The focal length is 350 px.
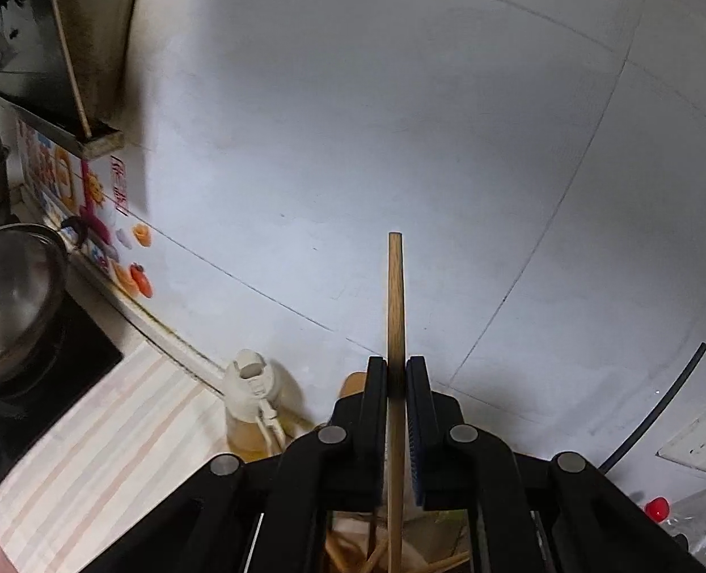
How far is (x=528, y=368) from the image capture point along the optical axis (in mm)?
259

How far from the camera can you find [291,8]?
0.617ft

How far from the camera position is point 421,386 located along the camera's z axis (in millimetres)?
102

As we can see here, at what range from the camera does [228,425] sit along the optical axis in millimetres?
391

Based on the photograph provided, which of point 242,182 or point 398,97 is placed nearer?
point 398,97

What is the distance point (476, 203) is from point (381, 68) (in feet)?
0.36

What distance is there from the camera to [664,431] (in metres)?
0.22

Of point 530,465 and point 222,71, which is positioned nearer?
point 530,465

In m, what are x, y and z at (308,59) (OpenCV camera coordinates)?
(-0.035, -0.158, 0.206)

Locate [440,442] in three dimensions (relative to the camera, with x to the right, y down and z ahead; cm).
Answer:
(2.1, 3.9, 7.8)

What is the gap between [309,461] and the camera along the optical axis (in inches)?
2.79

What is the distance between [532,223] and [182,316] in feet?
1.47

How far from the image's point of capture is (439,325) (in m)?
0.28

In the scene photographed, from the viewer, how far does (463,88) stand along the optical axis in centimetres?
17.7

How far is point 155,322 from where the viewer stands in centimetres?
50.6

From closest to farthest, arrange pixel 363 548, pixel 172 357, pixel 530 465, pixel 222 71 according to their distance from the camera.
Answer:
pixel 530 465, pixel 363 548, pixel 222 71, pixel 172 357

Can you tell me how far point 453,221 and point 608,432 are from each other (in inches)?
10.49

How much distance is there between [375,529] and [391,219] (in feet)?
0.77

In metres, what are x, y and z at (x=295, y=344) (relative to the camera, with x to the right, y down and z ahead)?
(-0.062, 0.063, 0.368)

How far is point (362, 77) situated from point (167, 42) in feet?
0.72

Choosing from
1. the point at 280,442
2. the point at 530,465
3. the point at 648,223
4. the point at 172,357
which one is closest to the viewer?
the point at 530,465

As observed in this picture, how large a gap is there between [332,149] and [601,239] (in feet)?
0.65

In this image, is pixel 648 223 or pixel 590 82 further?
pixel 648 223
